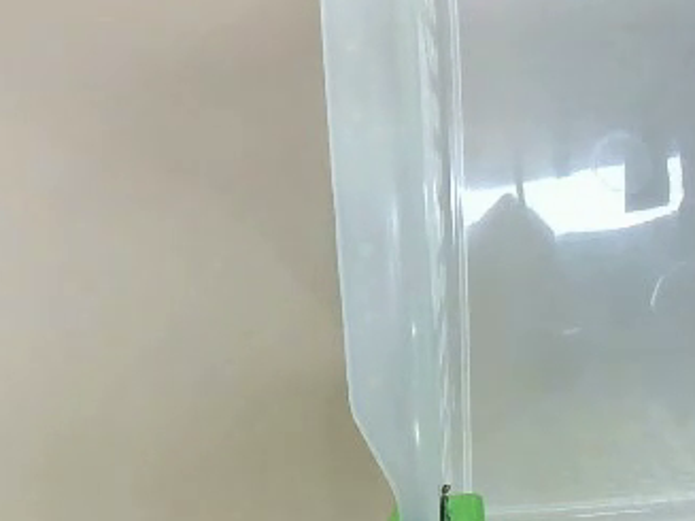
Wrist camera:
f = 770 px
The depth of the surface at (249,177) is 217 millimeters.
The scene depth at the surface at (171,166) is 219 millimeters.
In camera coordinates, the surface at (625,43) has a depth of 201 millimeters.
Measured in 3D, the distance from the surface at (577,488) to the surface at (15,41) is 221 millimeters.
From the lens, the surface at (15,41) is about 216 millimeters away.
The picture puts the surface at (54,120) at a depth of 219 millimeters.
